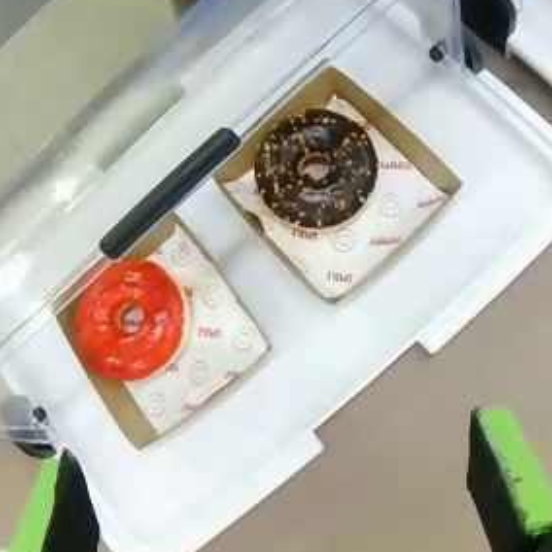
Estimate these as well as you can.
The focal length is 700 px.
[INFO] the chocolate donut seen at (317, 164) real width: 9.2 centimetres
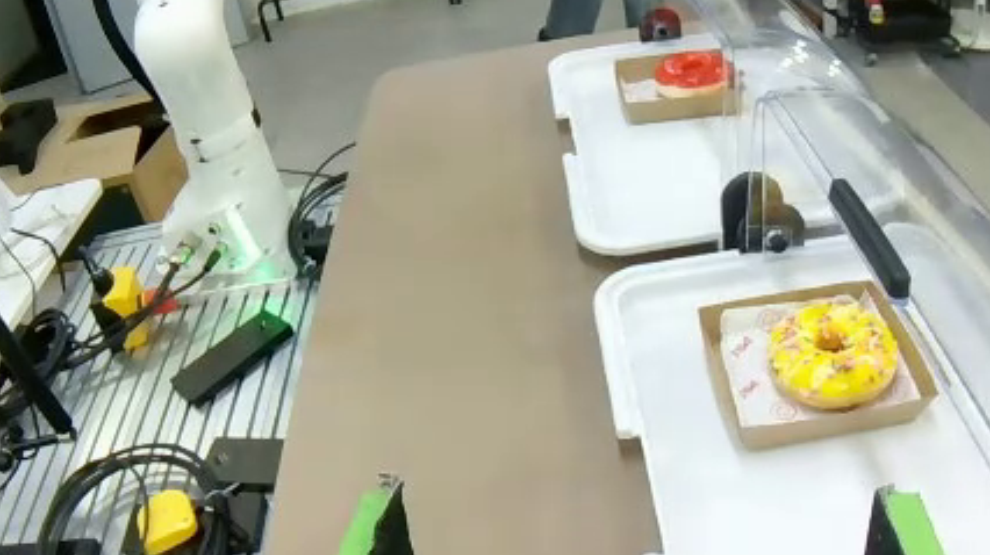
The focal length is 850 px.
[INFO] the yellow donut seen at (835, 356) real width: 9.2 centimetres
